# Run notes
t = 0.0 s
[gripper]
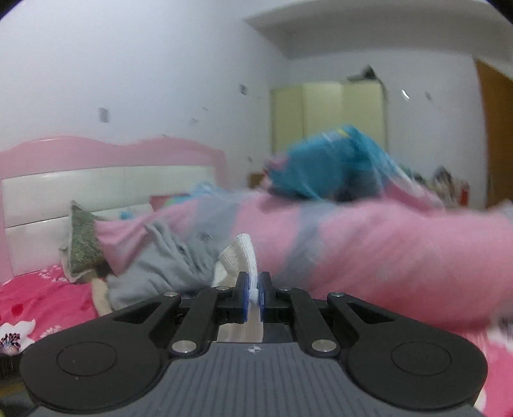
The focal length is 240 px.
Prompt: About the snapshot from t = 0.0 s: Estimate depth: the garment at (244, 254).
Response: 0.15 m

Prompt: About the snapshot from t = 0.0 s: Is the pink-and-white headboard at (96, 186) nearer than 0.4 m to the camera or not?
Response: No

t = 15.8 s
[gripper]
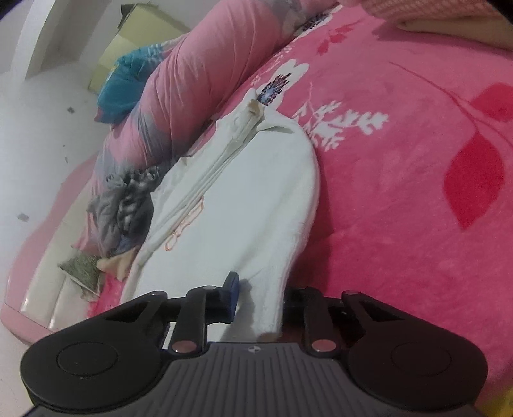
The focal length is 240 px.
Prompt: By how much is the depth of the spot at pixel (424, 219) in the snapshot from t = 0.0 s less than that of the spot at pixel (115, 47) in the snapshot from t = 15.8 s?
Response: 1.07 m

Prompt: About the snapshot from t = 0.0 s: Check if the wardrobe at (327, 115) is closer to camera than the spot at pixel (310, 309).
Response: No

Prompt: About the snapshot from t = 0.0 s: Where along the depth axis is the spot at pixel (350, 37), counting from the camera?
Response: 1.81 m

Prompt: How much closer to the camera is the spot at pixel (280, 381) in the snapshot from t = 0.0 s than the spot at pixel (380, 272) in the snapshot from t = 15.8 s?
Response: 0.06 m

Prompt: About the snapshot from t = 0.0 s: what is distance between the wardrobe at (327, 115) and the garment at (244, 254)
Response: 1.95 m

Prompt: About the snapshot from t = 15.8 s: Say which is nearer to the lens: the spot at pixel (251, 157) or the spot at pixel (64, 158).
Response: The spot at pixel (251, 157)

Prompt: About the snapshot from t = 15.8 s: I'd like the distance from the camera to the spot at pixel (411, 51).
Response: 0.18 m

